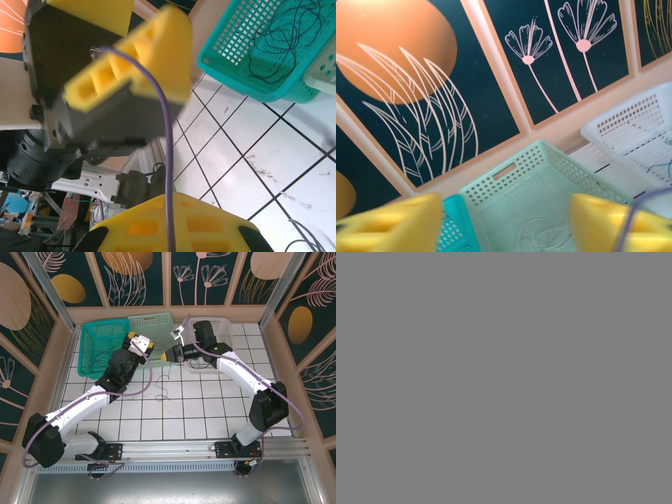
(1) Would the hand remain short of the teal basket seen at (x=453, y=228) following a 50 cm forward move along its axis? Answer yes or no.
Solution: no
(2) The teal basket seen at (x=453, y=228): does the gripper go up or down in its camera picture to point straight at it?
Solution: down
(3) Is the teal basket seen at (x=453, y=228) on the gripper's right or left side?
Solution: left
